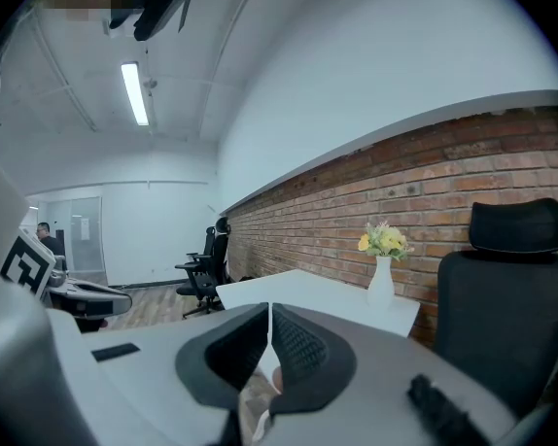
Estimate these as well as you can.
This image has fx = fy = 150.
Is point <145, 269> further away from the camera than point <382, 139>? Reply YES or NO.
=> YES.
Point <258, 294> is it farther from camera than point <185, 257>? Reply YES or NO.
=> NO.
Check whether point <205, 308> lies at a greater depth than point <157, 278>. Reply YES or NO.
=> NO.
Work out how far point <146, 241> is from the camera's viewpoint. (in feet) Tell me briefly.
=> About 7.4 ft.
